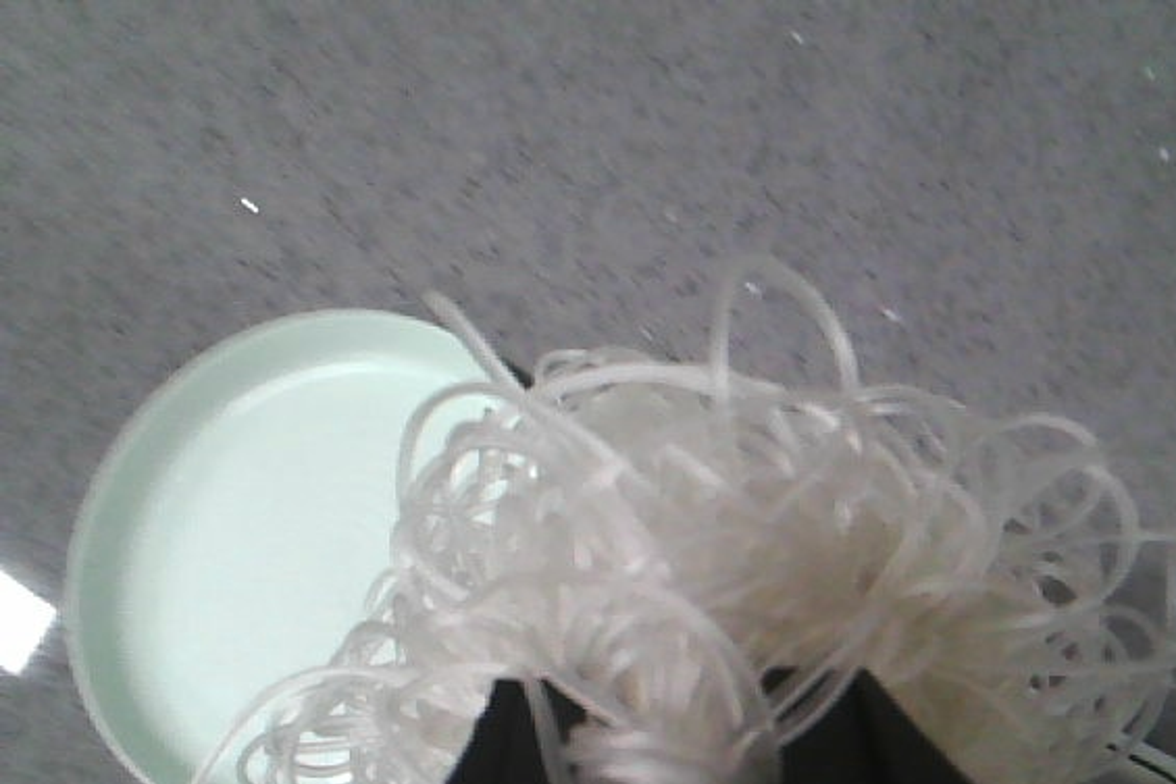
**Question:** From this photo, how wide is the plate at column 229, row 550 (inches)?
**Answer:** 4

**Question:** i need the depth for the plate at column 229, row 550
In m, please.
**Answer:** 0.38

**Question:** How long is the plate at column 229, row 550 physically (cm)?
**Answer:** 17

